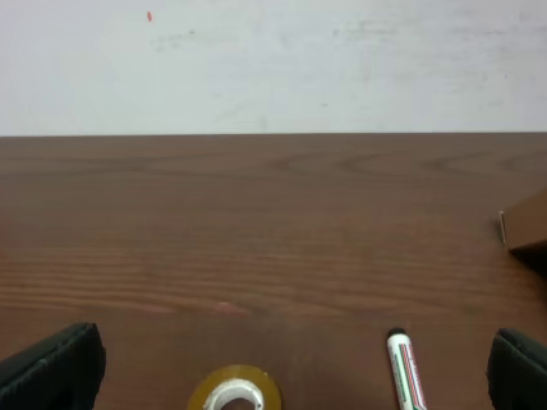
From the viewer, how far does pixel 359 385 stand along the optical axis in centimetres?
26.7

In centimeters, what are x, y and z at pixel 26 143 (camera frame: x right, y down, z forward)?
(-36.7, -9.1, 63.0)

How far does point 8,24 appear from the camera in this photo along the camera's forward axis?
548mm

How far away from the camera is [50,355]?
7.9 centimetres

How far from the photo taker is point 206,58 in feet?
1.793

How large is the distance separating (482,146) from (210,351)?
459 mm

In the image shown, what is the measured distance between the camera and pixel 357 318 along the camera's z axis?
12.36 inches

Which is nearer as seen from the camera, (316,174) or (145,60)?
(316,174)

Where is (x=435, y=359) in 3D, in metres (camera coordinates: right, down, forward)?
(0.111, 0.106, 0.280)

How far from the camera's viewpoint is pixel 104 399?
0.888ft

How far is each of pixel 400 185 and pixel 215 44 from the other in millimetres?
295

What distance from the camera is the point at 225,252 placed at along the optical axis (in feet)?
1.280

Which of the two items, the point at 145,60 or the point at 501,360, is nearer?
the point at 501,360

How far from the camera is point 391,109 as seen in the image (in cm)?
56.2

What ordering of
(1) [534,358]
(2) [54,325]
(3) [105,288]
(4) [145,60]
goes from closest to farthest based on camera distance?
(1) [534,358]
(2) [54,325]
(3) [105,288]
(4) [145,60]

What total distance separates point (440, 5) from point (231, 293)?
0.416 m

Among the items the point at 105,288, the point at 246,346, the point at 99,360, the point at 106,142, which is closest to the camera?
the point at 99,360

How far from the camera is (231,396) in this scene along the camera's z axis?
25.4cm

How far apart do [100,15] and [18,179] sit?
9.07 inches

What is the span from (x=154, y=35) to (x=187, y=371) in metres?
0.427

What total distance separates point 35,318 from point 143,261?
9.4 cm

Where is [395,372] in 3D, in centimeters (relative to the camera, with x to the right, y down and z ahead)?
(7.7, 10.6, 26.0)

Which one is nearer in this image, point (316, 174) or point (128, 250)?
point (128, 250)
